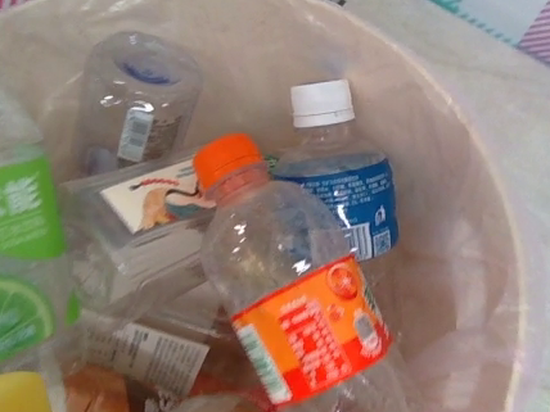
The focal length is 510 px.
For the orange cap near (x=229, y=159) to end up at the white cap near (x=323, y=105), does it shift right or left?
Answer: Right
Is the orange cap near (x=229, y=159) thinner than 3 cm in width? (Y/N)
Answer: Y
